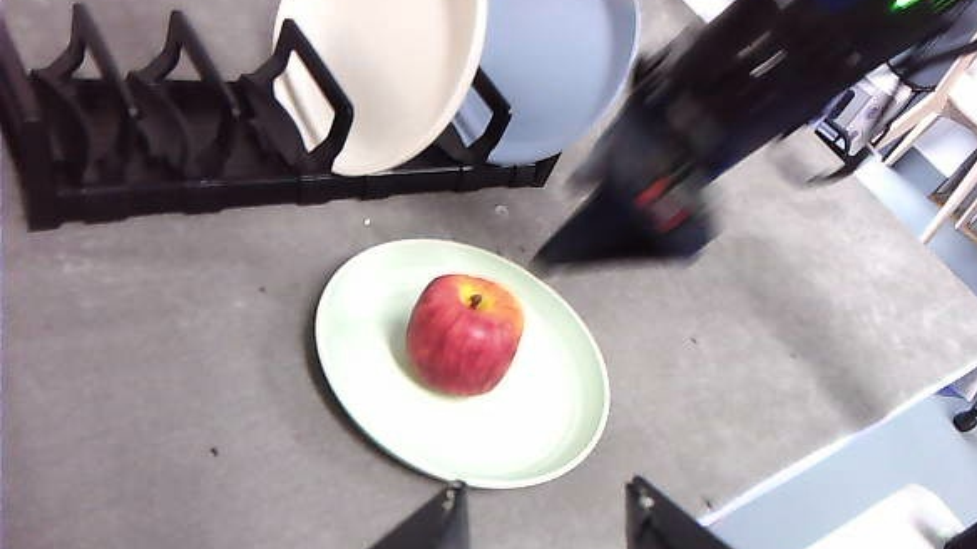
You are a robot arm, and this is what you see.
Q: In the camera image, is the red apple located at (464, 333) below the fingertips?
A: No.
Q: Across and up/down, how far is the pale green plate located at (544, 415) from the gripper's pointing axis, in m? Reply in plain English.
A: In gripper coordinates, pointing the fingers straight at the pale green plate located at (544, 415) calls for a shift of 0.002 meters to the left and 0.146 meters down.
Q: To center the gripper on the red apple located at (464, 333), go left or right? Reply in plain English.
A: To reach the red apple located at (464, 333), the hand has to go left.
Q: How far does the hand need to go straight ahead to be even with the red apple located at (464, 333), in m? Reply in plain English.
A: The axial distance from the jaws to the red apple located at (464, 333) is 0.302 meters.
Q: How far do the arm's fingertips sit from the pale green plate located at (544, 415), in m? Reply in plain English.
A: From the end effector fingertips to the pale green plate located at (544, 415) it is 0.374 meters.
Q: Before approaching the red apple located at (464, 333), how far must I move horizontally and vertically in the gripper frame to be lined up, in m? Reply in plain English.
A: In the gripper frame, pointing the fingers straight at the red apple located at (464, 333) calls for a shift of 0.049 meters to the left and 0.073 meters down.
